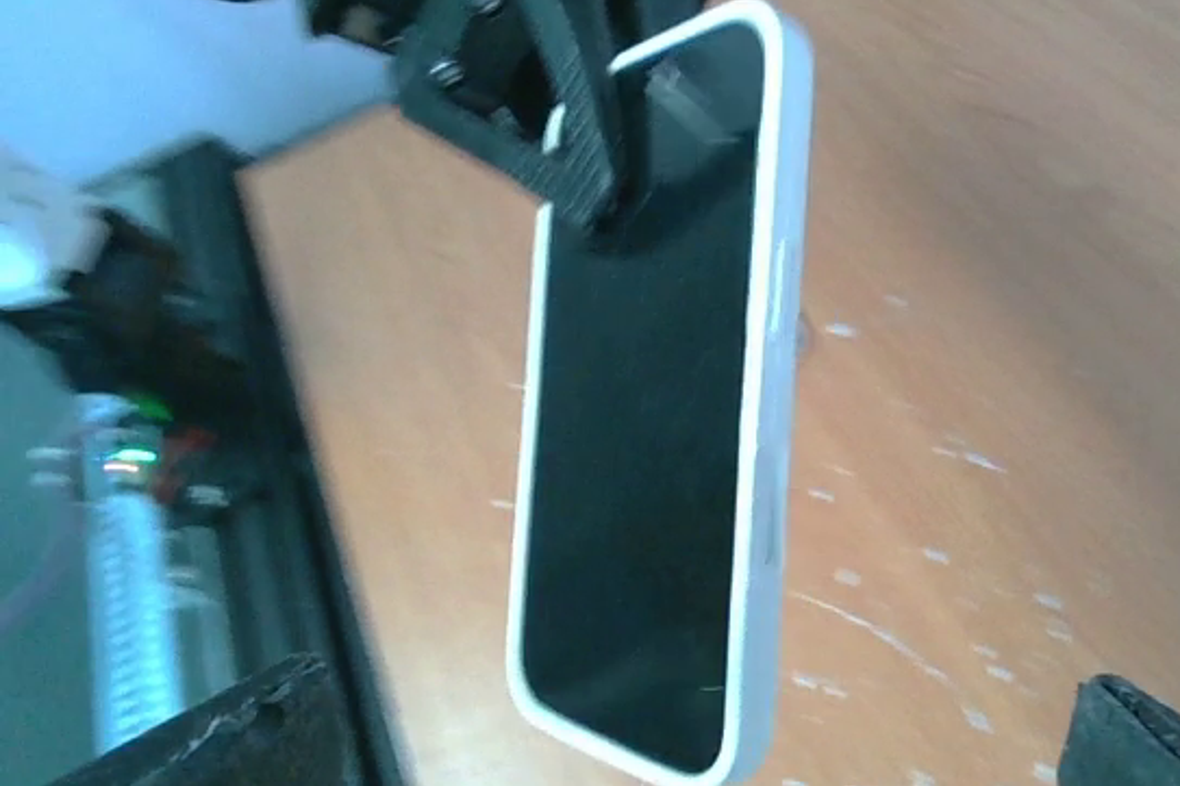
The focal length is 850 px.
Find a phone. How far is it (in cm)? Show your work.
Pixel: (648, 530)
Opposite edges: (635, 774), (682, 25)
Size in the image = sqrt((682 - 635)^2 + (774 - 25)^2) = 750 px
Actual size: about 14.9 cm
Distance = focal length * actual size / size in the image = 850 * 14.9 / 750 = 16.9 cm
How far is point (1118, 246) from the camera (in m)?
0.506
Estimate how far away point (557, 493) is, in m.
0.192
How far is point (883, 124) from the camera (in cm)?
59.9
